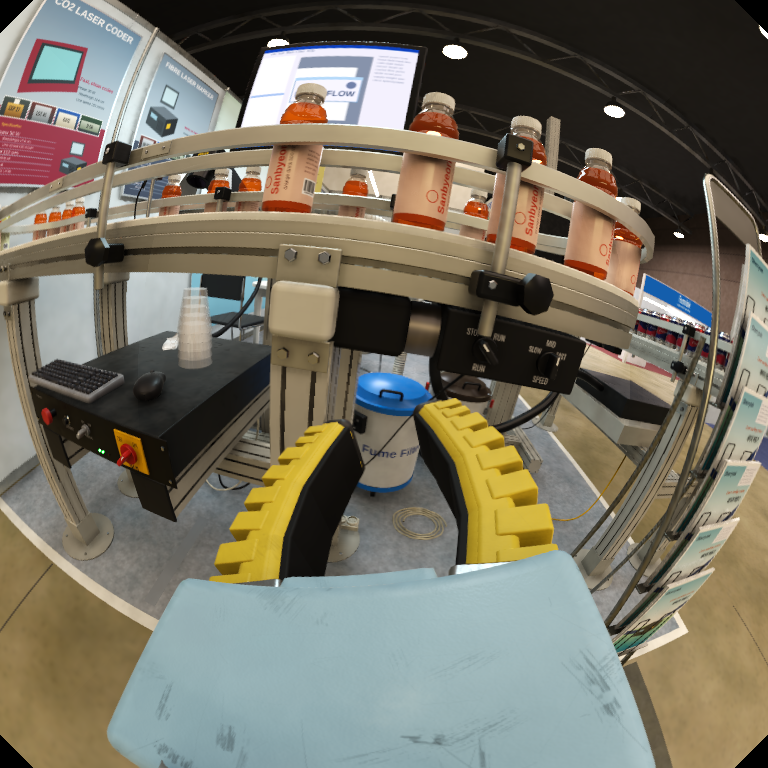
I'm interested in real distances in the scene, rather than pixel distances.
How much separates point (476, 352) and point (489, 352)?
0.022m

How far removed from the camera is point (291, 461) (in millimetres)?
112

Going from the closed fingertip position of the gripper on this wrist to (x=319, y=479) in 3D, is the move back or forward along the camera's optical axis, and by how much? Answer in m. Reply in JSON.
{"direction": "back", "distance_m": 0.033}

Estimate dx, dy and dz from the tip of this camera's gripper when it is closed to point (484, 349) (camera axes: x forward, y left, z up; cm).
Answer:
(18.4, -10.6, 6.3)

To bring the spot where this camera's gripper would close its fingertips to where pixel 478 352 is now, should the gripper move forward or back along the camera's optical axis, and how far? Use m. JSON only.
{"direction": "forward", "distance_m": 0.205}

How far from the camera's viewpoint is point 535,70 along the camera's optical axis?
4.805 m

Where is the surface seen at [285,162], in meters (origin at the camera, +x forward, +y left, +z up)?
(0.301, 0.119, 0.269)

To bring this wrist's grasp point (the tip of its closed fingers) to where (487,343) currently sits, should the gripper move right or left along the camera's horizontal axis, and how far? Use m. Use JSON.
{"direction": "right", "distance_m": 0.109}

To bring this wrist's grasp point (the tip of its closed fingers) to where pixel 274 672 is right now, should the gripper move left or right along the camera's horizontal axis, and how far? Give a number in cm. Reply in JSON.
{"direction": "left", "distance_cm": 1.8}

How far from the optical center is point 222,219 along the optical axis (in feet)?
1.048

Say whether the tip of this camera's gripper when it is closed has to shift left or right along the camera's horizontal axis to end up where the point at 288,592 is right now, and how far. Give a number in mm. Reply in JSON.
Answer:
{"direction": "left", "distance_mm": 19}

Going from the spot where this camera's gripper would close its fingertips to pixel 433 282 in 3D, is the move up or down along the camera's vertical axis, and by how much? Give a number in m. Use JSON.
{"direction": "up", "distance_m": 0.141}

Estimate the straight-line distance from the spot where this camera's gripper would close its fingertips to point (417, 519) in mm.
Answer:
1254

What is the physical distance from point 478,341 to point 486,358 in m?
0.021

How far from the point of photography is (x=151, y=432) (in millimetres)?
391

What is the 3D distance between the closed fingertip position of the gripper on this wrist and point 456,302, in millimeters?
252

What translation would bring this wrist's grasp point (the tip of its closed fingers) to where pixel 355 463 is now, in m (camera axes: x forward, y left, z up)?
(-0.003, 0.014, -0.009)

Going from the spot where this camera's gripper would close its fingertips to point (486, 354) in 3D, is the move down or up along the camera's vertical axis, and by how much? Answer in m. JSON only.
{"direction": "up", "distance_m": 0.058}

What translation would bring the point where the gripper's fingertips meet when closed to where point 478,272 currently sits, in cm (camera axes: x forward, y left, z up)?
(15.9, -9.5, 14.0)

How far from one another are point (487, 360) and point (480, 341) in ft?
0.082
